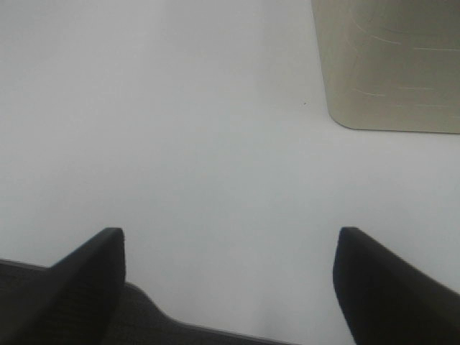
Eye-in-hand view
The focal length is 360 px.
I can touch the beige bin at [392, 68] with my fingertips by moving 15.8 centimetres to the right, 3.1 centimetres up and 24.6 centimetres forward.
